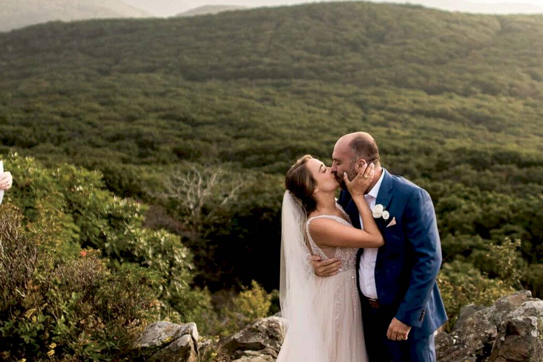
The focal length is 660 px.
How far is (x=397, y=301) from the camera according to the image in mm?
4199

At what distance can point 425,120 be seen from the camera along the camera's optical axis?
176 feet

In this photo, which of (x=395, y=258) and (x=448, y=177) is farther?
(x=448, y=177)

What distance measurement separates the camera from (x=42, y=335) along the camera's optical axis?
5778mm

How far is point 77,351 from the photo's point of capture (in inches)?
229

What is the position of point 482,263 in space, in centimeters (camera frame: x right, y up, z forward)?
(492, -190, 1514)

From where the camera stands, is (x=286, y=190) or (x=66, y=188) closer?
(x=286, y=190)

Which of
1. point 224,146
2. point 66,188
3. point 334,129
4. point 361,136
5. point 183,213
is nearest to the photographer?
point 361,136

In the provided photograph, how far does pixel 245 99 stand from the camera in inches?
2322

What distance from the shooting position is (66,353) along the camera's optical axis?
5.79 metres

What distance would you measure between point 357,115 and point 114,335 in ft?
165

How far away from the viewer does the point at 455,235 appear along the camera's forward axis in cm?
1739

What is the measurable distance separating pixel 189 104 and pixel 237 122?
7813 millimetres

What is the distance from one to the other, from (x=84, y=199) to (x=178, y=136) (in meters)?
32.4

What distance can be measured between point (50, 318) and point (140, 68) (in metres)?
69.5

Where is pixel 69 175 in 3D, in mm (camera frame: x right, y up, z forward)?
(-3216, 109, 10854)

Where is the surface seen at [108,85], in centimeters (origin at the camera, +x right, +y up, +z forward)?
(-1525, 910, 6280)

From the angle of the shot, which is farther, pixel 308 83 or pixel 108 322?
pixel 308 83

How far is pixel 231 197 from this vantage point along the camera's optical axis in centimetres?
2208

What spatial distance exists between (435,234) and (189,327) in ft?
9.97

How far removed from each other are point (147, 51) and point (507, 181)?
58.5m

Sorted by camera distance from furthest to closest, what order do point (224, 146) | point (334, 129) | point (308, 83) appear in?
point (308, 83), point (334, 129), point (224, 146)

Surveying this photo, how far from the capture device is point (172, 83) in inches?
2568
